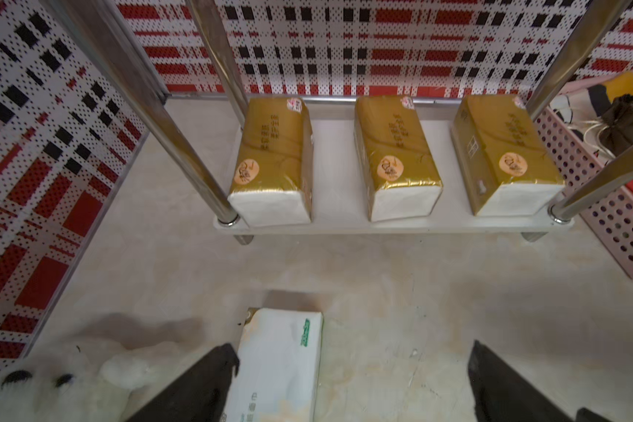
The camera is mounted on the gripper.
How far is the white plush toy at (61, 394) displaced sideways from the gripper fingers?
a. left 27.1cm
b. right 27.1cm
a.

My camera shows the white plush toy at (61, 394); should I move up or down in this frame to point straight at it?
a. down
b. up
a.

